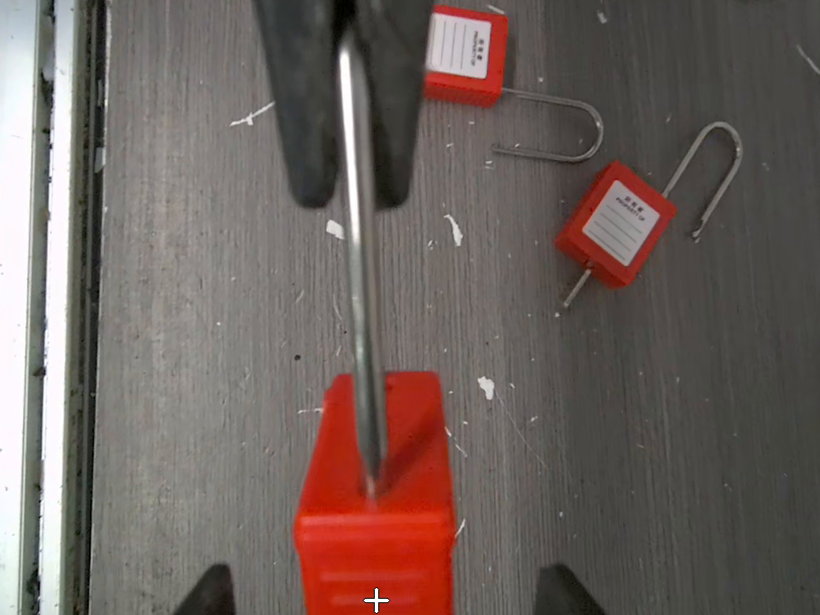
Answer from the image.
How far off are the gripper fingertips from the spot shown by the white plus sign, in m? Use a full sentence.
The separation between the fingertips and the spot shown by the white plus sign measures 0.027 m.
